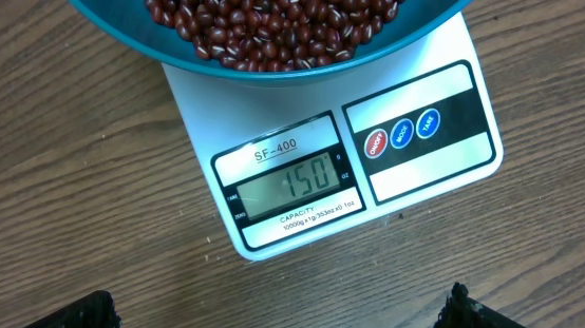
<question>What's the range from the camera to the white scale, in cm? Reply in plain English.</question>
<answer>It's 17.9 cm away.</answer>
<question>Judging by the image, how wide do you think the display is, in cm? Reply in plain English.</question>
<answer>That'd be about 1.8 cm.</answer>
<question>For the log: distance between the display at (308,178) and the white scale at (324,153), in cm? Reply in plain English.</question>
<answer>About 1.6 cm apart.</answer>
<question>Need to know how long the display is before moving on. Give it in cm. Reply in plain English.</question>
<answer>Estimated 5.1 cm.</answer>
